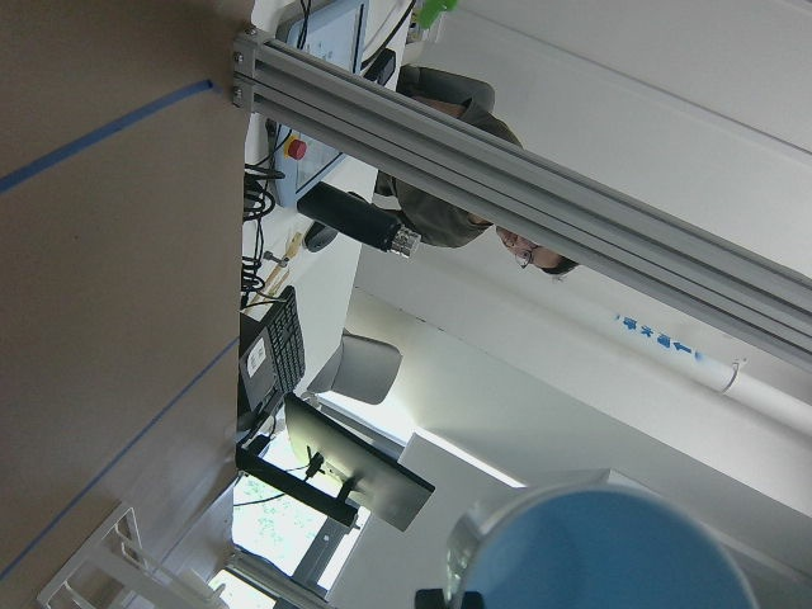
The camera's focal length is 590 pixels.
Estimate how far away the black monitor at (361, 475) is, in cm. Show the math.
Real size ≈ 31.2 cm
Edge pixels: (287, 427), (418, 512)
Size in the image = √((418 − 287)² + (512 − 427)²) = 156 px
Depth = focal length × real size / size in the image = 590 × 31.2 / 156 = 118.0 cm
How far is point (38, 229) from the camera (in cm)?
41.2
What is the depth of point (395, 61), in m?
1.144
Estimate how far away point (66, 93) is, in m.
0.382
